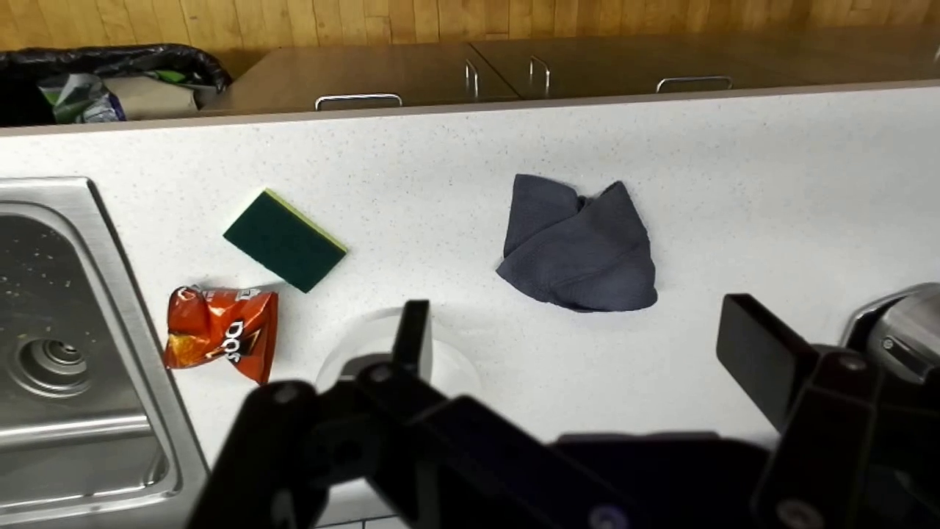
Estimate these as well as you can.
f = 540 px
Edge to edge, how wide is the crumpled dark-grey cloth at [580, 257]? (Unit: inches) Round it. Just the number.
7
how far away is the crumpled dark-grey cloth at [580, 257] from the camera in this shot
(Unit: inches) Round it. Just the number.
24
